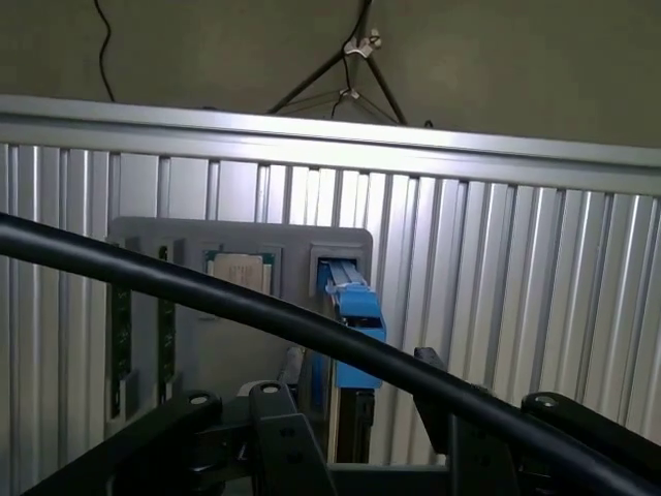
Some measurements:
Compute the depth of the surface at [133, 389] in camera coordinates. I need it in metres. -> ~0.323 metres.
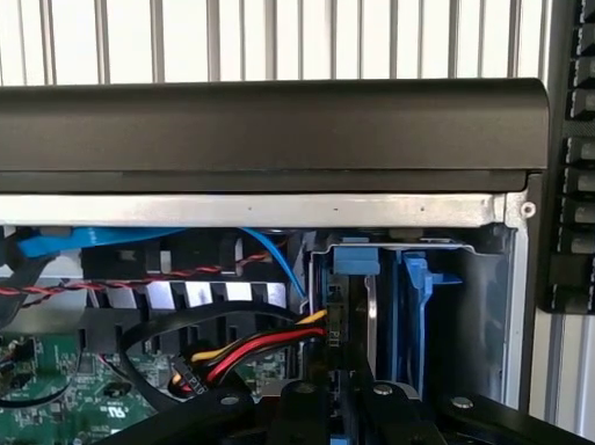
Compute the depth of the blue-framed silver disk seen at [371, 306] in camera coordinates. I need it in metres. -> ~0.173 metres.
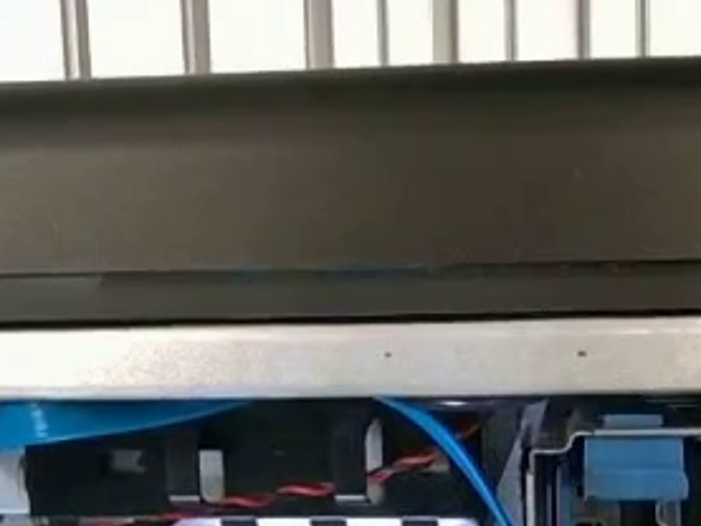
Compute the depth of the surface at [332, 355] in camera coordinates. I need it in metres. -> ~0.148 metres.
